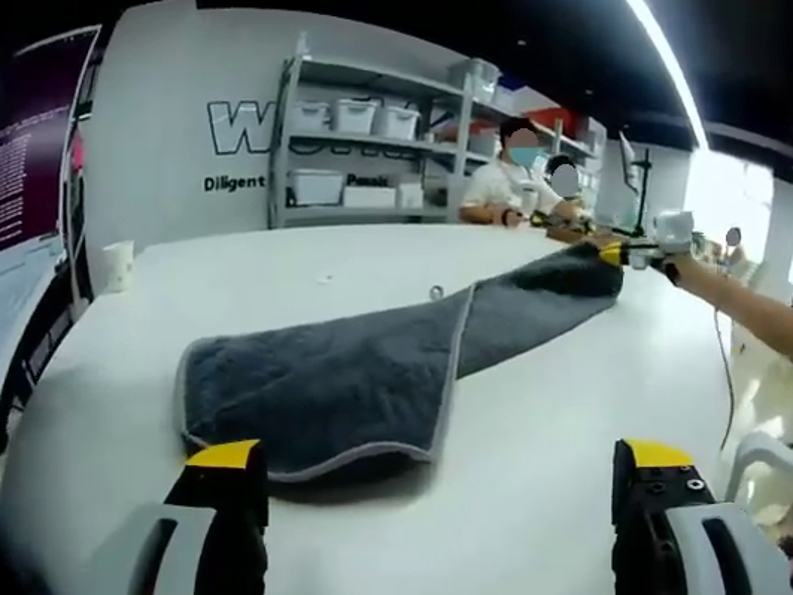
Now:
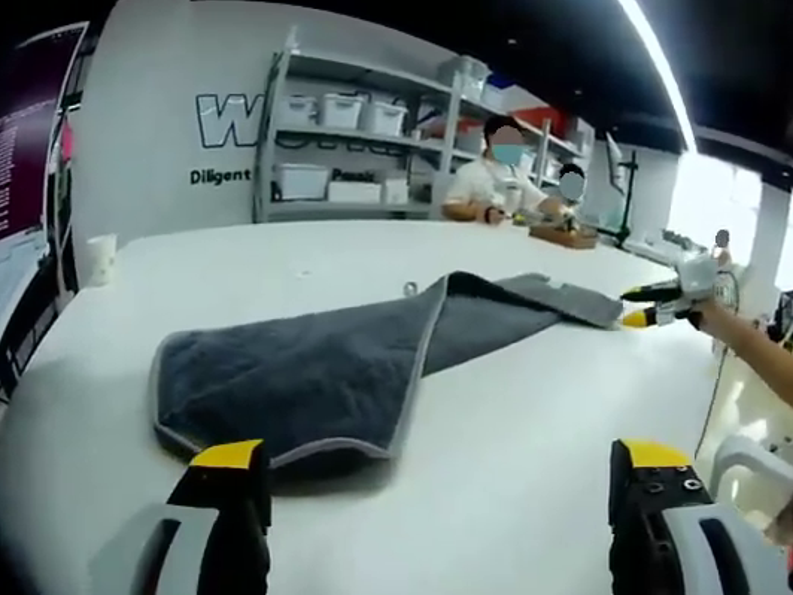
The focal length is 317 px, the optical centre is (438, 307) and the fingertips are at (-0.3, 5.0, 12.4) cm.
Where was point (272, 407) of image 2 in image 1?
[310, 415]
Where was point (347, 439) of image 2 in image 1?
[390, 444]
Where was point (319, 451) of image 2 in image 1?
[363, 456]
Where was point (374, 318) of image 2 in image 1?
[405, 321]
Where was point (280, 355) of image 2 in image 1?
[311, 361]
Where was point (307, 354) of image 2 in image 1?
[342, 359]
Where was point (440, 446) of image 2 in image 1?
[479, 448]
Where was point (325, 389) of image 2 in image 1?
[362, 395]
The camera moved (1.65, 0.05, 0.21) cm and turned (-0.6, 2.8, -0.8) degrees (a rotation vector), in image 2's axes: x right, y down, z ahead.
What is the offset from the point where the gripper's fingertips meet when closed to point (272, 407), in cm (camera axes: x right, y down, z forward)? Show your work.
Same point in image 1: (310, 415)
Lens distortion: too large to triangulate
Depth by eye ≈ 20.6 cm
Right of the camera ≈ -12.6 cm
Down from the camera ≈ 7.6 cm
Offset = (right, down, depth) - fingertips = (-12.6, 7.6, 20.6) - (-0.3, 5.0, 12.4) = (-12.3, 2.6, 8.2) cm
Between the fingers? no
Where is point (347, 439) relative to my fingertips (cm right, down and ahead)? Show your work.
Same point in image 1: (390, 444)
Lens distortion: too large to triangulate
Depth by eye ≈ 16.9 cm
Right of the camera ≈ -5.4 cm
Down from the camera ≈ 7.8 cm
Offset = (right, down, depth) - fingertips = (-5.4, 7.8, 16.9) - (-0.3, 5.0, 12.4) = (-5.1, 2.8, 4.5) cm
Between the fingers? no
